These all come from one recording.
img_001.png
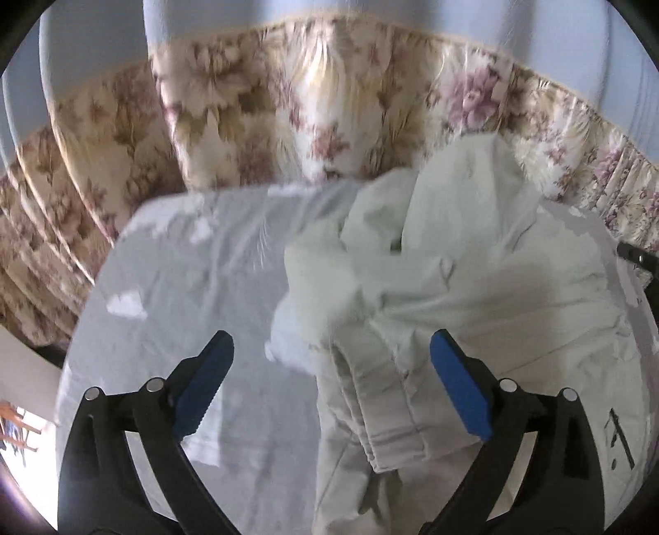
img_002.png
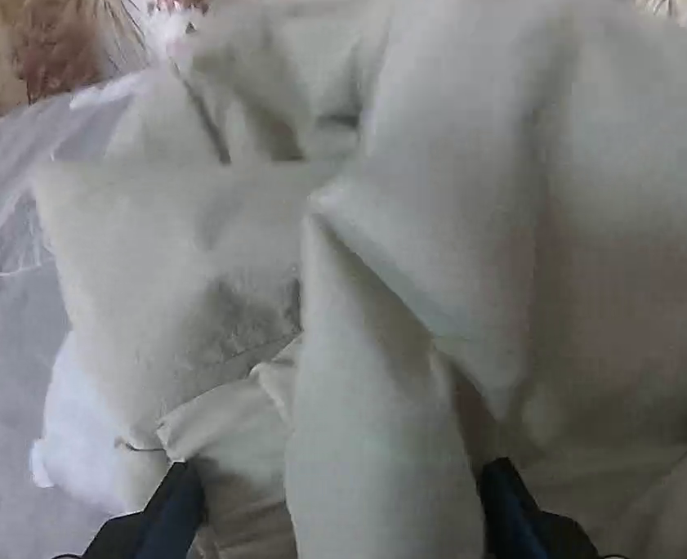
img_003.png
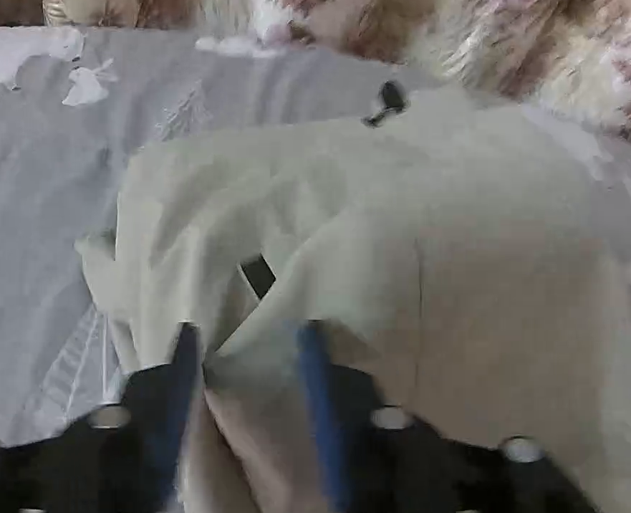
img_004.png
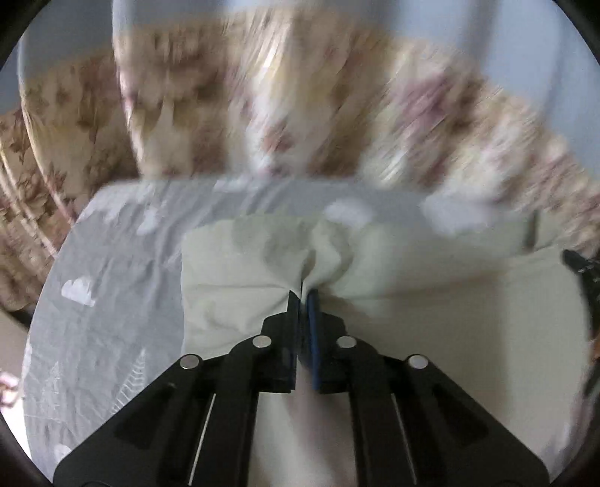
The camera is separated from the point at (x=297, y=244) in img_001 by 21.6 cm.
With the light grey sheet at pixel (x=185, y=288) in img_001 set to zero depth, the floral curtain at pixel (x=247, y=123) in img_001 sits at 11.8 cm.
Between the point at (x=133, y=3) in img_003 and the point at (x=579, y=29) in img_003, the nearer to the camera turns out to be the point at (x=133, y=3) in img_003.
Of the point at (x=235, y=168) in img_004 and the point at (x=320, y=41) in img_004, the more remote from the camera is the point at (x=235, y=168) in img_004.
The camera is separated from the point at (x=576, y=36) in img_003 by 48.3 cm.
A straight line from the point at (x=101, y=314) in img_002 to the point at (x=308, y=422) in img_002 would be 6.4 cm long.
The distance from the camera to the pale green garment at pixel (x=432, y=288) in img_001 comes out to 17.7 cm.
